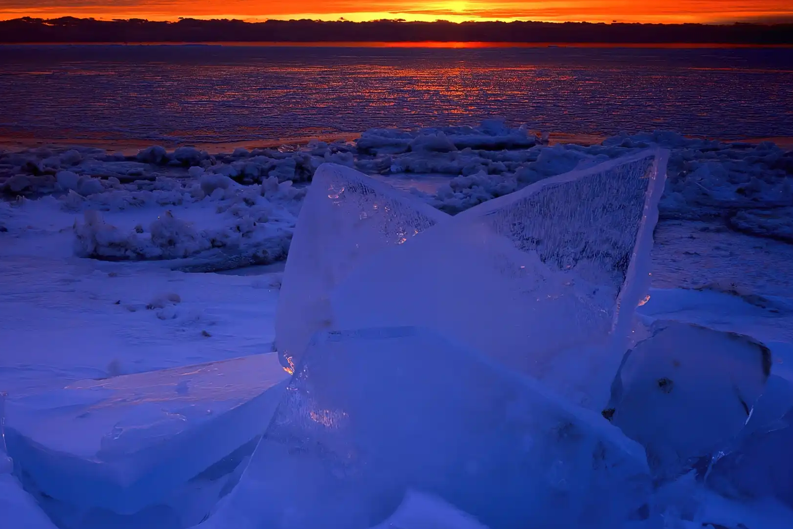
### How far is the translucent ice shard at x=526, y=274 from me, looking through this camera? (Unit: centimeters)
165.0cm.

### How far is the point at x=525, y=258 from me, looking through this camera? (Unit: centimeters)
168.2cm.

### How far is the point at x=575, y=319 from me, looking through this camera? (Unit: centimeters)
162.1cm.

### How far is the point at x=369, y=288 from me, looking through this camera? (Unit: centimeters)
158.1cm.

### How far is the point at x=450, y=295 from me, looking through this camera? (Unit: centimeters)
158.8cm.

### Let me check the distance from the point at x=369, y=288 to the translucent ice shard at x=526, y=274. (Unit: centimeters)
29.2cm.

